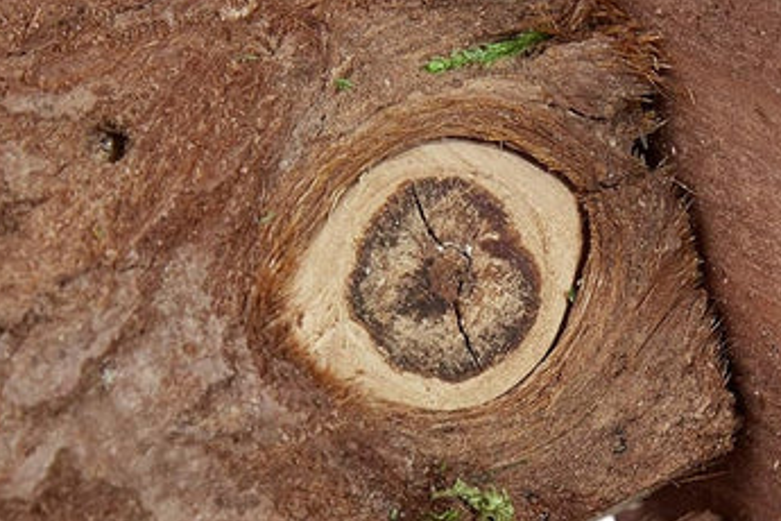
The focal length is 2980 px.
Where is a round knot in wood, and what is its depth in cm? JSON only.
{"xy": [440, 275], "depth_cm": 14.3}
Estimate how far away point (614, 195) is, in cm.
14.7
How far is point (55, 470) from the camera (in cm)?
13.7
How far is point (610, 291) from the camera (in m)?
0.15
